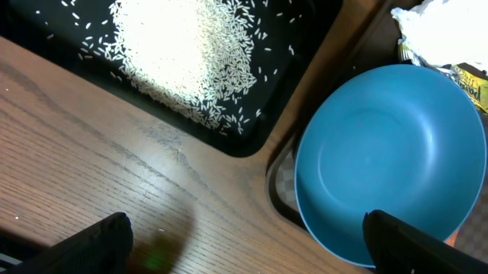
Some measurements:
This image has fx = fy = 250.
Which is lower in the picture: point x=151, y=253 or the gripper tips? point x=151, y=253
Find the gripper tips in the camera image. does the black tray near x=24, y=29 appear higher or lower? higher
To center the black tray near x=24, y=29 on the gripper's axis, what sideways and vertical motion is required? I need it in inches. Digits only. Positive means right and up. [-7.8, 2.5]
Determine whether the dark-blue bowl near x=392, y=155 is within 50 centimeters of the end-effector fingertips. yes
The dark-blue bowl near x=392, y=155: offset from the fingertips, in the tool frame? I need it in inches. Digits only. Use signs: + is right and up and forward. [6.7, -2.8, 6.9]
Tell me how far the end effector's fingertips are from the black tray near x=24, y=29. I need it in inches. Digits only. 10.5
